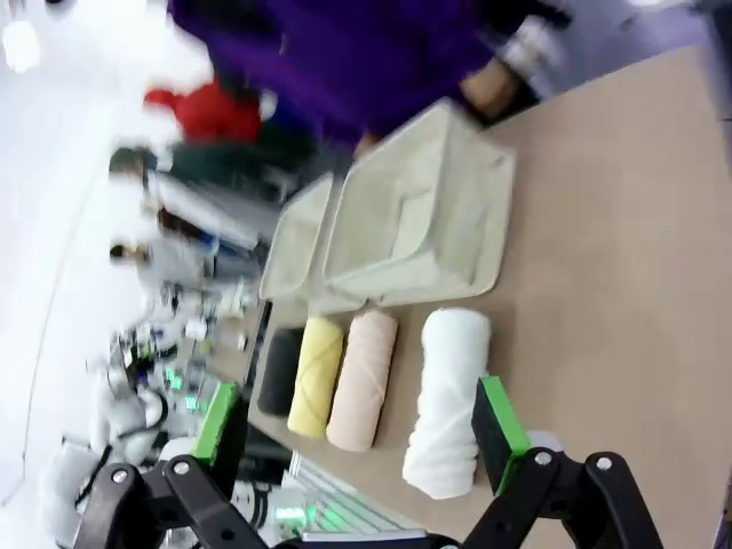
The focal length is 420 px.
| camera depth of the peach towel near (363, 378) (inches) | 24.2 |
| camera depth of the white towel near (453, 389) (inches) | 17.1 |
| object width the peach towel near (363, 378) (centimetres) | 7.5 |
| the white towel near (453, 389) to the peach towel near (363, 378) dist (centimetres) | 20.9 |
